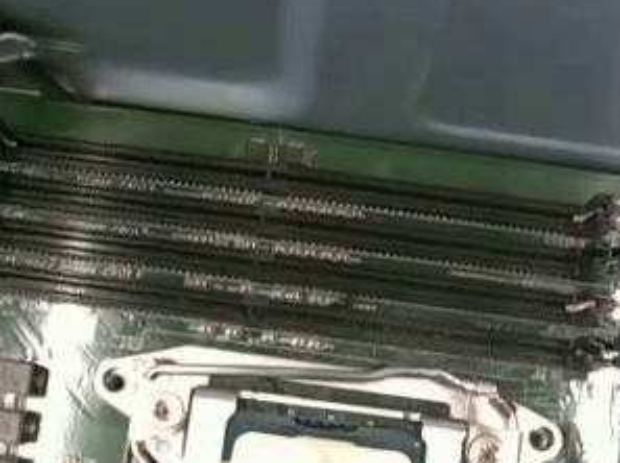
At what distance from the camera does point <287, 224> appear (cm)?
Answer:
about 18.8 centimetres
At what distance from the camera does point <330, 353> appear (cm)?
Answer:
about 18.1 centimetres
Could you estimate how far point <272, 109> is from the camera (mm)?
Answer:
about 191 millimetres
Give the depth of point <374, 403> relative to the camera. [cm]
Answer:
about 17.7 centimetres
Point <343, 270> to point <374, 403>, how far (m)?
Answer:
about 0.030 metres
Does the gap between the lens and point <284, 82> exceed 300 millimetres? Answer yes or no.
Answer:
no
